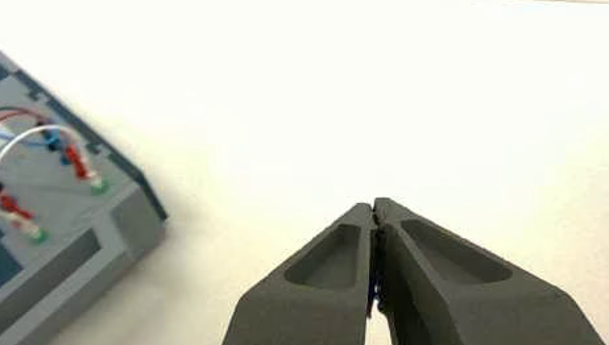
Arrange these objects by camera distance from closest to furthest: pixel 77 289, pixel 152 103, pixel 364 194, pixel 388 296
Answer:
pixel 388 296
pixel 77 289
pixel 364 194
pixel 152 103

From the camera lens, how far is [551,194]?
51.0cm

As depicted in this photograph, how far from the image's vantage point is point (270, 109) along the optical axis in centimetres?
60.6

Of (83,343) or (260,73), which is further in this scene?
(260,73)

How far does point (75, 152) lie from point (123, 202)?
0.203 feet

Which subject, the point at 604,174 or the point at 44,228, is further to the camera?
the point at 604,174

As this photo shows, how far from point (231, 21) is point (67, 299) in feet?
1.313

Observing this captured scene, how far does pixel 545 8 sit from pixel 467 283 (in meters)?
0.662

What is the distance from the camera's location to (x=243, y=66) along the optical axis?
25.54 inches

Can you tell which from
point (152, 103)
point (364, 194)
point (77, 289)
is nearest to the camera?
point (77, 289)

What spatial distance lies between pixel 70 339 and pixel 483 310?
474mm

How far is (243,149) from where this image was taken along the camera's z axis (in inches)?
22.78

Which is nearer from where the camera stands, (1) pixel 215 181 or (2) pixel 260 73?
(1) pixel 215 181

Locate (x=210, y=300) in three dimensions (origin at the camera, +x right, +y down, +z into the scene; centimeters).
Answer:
(-7.8, 10.7, 49.2)

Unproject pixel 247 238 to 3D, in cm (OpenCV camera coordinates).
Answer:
(-5.1, 5.9, 52.1)

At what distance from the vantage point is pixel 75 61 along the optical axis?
682 millimetres

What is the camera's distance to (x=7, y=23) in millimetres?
740

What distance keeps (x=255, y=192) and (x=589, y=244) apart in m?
0.306

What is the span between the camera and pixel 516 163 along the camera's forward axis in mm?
533

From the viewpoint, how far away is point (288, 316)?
8.0 centimetres

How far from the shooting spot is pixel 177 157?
0.582 m

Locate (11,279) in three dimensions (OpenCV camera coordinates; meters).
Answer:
(-0.207, 0.075, 0.418)

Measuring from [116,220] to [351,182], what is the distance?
21.3 centimetres
